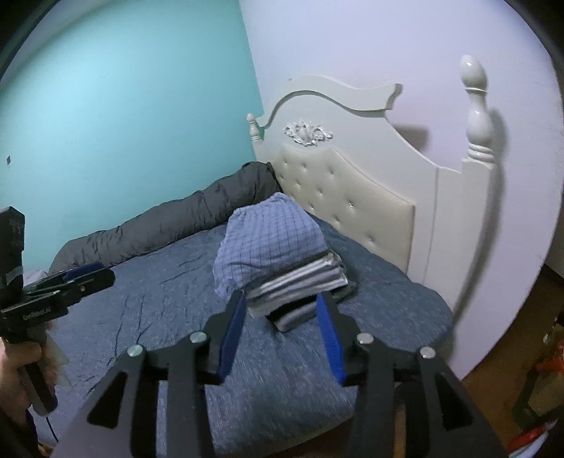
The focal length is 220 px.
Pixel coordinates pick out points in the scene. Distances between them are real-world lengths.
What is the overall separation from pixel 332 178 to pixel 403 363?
72.6 centimetres

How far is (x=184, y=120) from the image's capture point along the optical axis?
1.15 meters

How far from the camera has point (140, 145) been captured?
1101mm

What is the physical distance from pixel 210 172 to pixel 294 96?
0.84 metres

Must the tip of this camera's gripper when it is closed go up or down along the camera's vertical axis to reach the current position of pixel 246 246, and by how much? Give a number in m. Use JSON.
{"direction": "up", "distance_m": 0.029}

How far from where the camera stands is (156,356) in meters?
0.06

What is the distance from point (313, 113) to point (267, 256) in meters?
0.55

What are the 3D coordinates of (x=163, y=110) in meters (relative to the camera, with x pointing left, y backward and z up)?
(0.766, -1.062, 0.857)

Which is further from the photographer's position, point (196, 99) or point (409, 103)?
point (196, 99)

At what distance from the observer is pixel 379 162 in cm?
51.3

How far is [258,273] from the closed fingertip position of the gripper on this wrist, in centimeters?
32.1

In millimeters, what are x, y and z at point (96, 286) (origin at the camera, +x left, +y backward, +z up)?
(163, -136, -38)

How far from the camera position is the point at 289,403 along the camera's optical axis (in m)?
0.34

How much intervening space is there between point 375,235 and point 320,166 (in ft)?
1.07

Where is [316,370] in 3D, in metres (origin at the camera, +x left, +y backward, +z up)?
(-0.071, -0.397, -0.265)

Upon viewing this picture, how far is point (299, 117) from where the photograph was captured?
2.505ft

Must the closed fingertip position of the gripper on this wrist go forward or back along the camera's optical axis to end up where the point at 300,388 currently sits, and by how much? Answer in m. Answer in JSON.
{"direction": "forward", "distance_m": 0.239}

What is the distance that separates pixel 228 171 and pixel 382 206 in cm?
113.5

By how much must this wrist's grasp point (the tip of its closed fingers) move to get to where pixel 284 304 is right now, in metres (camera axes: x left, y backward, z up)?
(-0.005, -0.388, -0.112)

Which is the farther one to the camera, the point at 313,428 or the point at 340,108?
the point at 340,108

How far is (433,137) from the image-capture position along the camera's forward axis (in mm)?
400

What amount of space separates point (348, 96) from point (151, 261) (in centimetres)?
112.6

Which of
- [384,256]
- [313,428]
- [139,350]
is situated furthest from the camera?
[384,256]

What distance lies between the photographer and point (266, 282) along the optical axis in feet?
1.52

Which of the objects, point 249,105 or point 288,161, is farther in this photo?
point 249,105

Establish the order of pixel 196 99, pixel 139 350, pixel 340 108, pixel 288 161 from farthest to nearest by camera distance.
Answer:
pixel 196 99, pixel 288 161, pixel 340 108, pixel 139 350

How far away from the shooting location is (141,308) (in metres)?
0.69
